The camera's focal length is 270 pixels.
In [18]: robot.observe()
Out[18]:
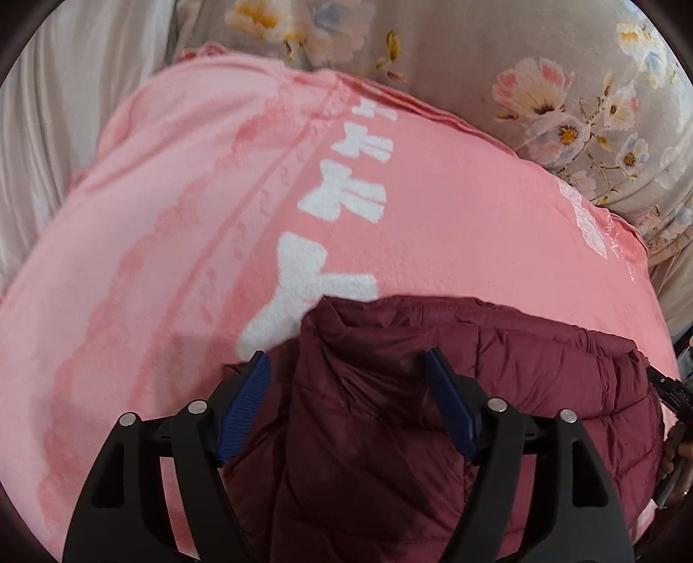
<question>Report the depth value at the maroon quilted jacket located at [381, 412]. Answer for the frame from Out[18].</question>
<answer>13.3 centimeters</answer>
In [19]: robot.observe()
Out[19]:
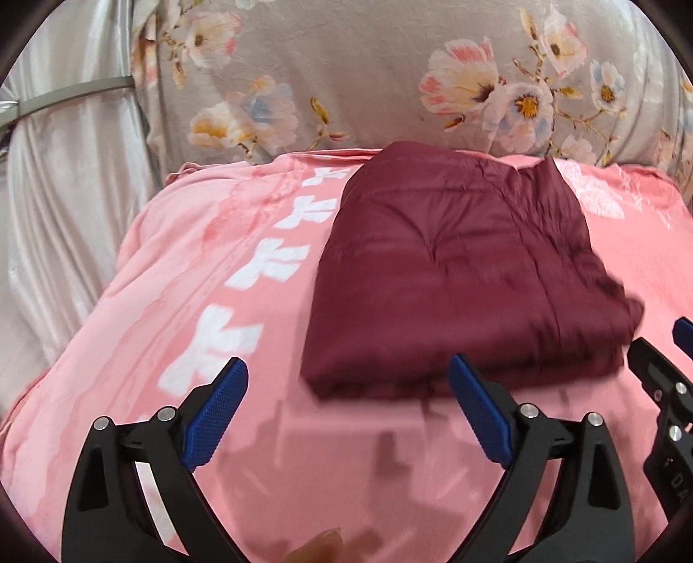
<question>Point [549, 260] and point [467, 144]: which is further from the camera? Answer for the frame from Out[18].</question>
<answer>point [467, 144]</answer>
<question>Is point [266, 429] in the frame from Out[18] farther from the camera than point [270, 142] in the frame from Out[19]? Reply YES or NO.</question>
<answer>NO</answer>
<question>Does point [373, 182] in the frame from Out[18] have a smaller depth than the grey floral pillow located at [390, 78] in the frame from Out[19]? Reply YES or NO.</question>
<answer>YES</answer>
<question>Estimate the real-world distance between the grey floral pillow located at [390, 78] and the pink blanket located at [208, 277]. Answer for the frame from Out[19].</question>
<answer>49.3 centimeters</answer>
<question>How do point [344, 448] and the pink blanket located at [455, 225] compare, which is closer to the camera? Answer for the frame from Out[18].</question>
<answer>point [344, 448]</answer>
